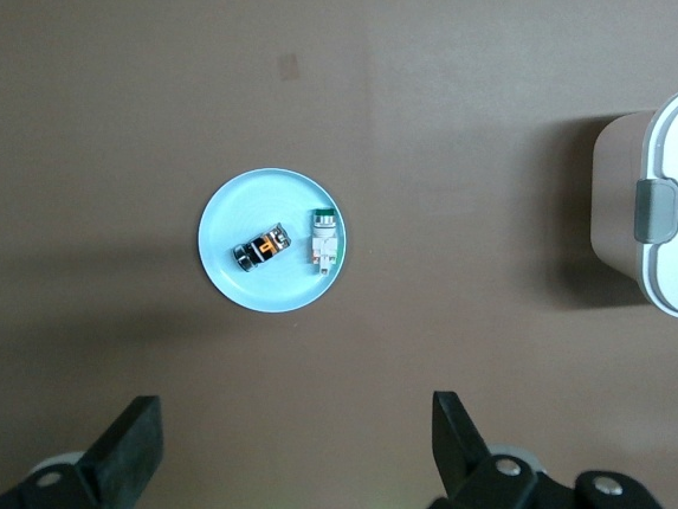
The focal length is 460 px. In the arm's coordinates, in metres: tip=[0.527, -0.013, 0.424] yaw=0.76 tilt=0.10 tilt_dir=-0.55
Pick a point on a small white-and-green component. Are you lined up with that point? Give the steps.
Small white-and-green component: at (323, 219)
Spot straight below the gripper: (312, 216)
Gap right in the picture ≈ 0.014 m
Gap up in the picture ≈ 0.000 m
Picture right, in the arm's axes = (cos(yaw), sin(yaw)) = (cos(0.76), sin(0.76)) = (0.725, 0.689)
Picture up, in the arm's axes = (-sin(yaw), cos(yaw)) = (-0.689, 0.725)
Move = gap right × picture right + gap up × picture up = 0.014 × (0.725, 0.689) + 0.000 × (-0.689, 0.725) = (0.010, 0.010) m
New position = tip + move = (0.527, -0.013) + (0.010, 0.010) = (0.537, -0.003) m
Length of the move = √(0.010² + 0.010²) = 0.014 m
Lined up (within 0.02 m)? 0.014 < 0.02, so yes
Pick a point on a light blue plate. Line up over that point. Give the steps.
Light blue plate: at (258, 200)
Spot straight below the gripper: (312, 216)
Gap right in the picture ≈ -0.067 m
Gap up in the picture ≈ 0.022 m
Picture right, in the arm's axes = (cos(yaw), sin(yaw)) = (cos(0.76), sin(0.76)) = (0.725, 0.689)
Picture up, in the arm's axes = (-sin(yaw), cos(yaw)) = (-0.689, 0.725)
Move = gap right × picture right + gap up × picture up = -0.067 × (0.725, 0.689) + 0.022 × (-0.689, 0.725) = (-0.064, -0.030) m
New position = tip + move = (0.527, -0.013) + (-0.064, -0.030) = (0.463, -0.043) m
Length of the move = √((-0.064)² + (-0.030)²) = 0.071 m
Lined up before the move (within 0.02 m)? 0.071 ≥ 0.02, so no
